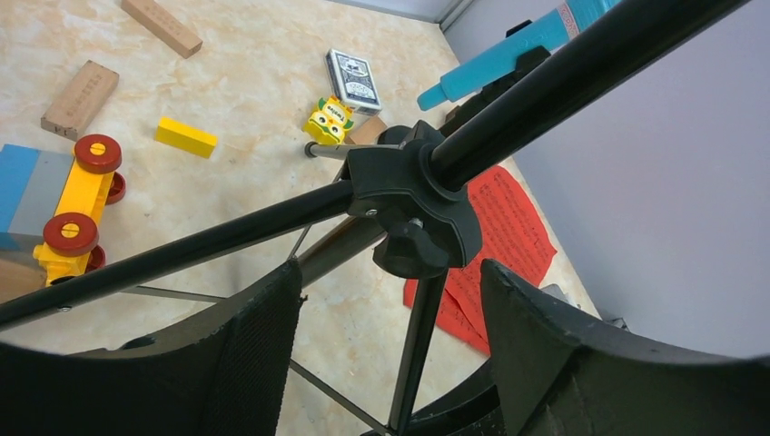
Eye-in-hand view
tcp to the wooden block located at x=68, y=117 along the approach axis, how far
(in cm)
18.3 cm from the fingertips.

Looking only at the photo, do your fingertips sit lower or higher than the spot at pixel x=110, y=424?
The fingertips are higher in the photo.

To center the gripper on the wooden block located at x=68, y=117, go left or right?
Left, that's it.

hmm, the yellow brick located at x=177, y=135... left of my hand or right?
left

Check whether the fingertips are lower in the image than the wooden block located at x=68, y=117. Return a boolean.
True.

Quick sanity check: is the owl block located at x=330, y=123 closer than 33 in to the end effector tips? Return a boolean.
true

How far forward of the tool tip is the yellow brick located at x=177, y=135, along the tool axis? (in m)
Roughly 0.207 m ahead of the tips.

